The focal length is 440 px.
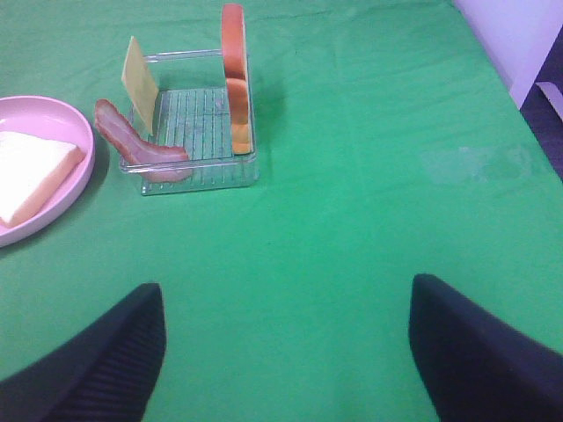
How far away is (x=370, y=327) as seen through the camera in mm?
361

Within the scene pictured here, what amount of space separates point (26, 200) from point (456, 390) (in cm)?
43.5

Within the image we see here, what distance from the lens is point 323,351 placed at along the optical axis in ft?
1.148

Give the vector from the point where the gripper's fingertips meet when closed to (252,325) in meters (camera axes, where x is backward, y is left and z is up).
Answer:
(-0.244, 0.025, -0.077)

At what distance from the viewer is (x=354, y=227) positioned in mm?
424

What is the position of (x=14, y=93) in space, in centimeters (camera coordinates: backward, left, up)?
(-57.1, 34.3, 13.0)

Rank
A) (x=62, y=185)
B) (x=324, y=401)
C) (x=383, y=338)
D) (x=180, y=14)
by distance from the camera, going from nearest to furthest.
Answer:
(x=324, y=401) → (x=383, y=338) → (x=62, y=185) → (x=180, y=14)

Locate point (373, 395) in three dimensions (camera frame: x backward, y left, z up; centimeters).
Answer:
(-32.9, -6.8, -14.8)

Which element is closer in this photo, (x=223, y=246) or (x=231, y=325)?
(x=231, y=325)

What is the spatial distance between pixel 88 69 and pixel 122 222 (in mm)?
277

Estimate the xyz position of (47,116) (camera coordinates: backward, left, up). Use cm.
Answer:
(-51.7, 27.2, 9.2)

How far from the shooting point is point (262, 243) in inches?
16.33

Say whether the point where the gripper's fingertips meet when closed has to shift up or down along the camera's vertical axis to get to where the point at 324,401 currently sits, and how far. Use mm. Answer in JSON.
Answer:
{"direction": "down", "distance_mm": 121}

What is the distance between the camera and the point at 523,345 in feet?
0.269

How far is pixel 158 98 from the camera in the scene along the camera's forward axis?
55.8 cm

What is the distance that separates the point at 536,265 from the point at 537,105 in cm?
132.1

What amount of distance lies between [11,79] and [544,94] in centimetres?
157.2

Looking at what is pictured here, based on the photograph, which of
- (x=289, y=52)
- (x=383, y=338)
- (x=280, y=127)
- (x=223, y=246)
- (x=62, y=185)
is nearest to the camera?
(x=383, y=338)

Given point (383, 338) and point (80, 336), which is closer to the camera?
point (80, 336)

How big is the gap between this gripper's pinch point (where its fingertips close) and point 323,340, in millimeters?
252

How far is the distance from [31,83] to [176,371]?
446mm

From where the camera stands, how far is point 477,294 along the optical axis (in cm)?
37.7

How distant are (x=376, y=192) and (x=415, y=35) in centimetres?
30.4

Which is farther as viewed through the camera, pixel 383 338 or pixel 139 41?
pixel 139 41

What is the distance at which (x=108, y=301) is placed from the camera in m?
0.382

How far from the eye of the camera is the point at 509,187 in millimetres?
450

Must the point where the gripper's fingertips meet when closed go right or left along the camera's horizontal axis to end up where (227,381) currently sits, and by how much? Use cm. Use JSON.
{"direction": "left", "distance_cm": 4.1}
